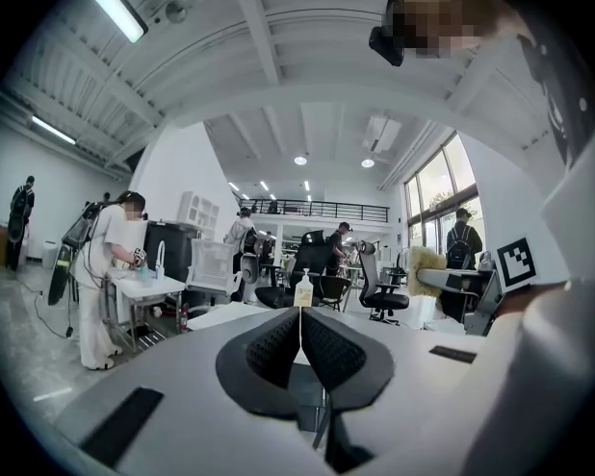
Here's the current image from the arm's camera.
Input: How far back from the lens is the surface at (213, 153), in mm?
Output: Around 3090 millimetres
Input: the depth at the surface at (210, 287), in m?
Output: Around 1.304 metres
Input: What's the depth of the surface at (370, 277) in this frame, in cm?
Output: Around 163.6 centimetres
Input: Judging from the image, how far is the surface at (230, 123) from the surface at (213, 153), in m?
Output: Around 2.523 metres
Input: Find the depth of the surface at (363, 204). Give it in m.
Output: Around 6.302 metres
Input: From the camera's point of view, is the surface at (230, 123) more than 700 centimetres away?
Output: No
